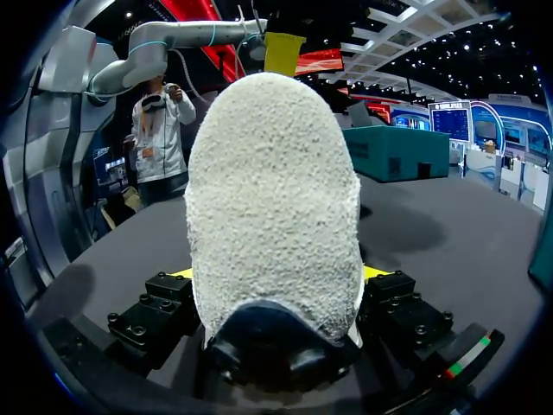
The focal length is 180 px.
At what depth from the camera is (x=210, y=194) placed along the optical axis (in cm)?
5.8

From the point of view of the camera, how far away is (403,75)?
165.72 inches

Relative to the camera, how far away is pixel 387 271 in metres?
0.134

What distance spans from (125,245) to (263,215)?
11.51 inches

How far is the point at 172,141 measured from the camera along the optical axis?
1042mm

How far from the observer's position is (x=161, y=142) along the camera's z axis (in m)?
0.987

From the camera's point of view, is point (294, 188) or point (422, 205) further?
point (422, 205)

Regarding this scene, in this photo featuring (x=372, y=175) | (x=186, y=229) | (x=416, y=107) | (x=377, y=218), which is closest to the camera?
(x=377, y=218)

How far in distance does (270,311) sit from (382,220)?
23.0 cm

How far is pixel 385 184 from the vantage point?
1.267 ft

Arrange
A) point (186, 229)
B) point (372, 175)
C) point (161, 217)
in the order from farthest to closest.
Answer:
point (372, 175) > point (161, 217) > point (186, 229)

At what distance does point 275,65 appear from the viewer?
95 mm

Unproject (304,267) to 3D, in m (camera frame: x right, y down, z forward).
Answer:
(0.007, 0.020, 0.052)

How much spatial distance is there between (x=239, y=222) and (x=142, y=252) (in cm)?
23.0

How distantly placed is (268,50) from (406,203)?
30.9 cm

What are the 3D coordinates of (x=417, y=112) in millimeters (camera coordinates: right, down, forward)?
(5052, -3170, 4789)

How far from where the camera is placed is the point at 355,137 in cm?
52.0

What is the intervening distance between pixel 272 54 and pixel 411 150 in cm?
45.1

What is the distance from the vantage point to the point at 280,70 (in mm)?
98

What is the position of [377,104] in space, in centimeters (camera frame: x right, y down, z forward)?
(335.3, -329.0, 511.6)

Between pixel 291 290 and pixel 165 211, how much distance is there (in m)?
0.395

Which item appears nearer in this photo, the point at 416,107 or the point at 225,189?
the point at 225,189
